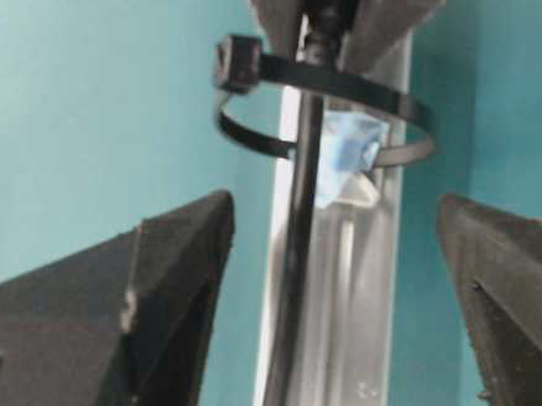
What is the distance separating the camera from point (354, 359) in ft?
0.597

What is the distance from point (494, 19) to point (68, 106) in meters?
0.118

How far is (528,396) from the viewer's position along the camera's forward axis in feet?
0.387

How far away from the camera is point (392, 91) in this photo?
0.432 feet

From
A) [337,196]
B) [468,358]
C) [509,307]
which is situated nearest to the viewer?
[509,307]

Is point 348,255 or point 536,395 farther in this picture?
point 348,255

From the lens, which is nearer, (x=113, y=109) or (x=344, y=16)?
(x=344, y=16)

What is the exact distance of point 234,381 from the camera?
209 millimetres

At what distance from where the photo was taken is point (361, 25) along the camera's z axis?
12.9cm

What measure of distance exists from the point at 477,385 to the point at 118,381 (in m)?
0.144

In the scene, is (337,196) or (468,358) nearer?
(337,196)

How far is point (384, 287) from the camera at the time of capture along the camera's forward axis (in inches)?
7.26

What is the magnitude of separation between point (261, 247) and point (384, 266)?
40mm

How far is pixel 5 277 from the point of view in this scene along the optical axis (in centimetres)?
21.5

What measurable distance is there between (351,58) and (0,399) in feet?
0.261

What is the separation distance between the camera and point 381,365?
0.593 ft

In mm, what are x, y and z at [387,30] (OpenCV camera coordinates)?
(18, -27, 127)

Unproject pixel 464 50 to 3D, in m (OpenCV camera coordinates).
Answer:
(0.053, -0.042, 0.217)

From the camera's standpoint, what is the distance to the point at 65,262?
0.351ft

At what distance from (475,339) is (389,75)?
3.10 inches

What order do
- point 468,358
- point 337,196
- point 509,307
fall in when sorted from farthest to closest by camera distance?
point 468,358, point 337,196, point 509,307

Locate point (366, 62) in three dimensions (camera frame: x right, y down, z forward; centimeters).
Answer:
(1.6, -2.3, 13.4)
